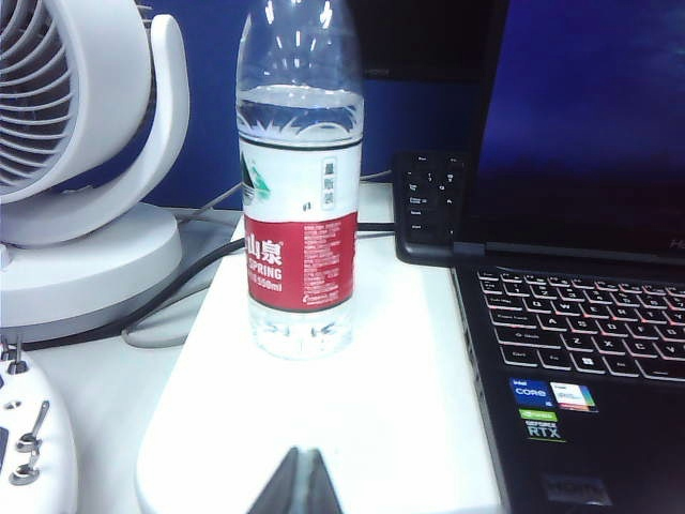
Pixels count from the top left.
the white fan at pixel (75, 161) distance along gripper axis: 25.4 cm.
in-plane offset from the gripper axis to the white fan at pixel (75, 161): Left 18.0 cm; down 2.3 cm.
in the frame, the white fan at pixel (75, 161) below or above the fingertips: Above.
